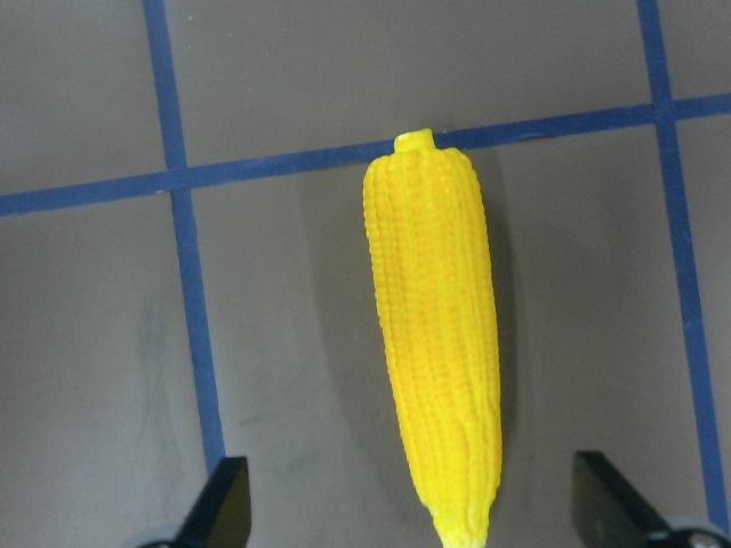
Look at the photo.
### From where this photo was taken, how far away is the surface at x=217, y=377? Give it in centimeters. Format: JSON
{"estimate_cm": 25.3}

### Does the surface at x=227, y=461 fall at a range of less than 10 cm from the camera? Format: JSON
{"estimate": false}

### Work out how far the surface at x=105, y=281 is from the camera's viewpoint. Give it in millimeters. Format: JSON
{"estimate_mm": 252}

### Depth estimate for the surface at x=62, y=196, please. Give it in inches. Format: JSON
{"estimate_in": 9.8}

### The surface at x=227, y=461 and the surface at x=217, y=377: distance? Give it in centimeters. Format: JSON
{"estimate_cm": 11.7}

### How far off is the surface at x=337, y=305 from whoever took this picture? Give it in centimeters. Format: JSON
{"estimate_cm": 25.3}

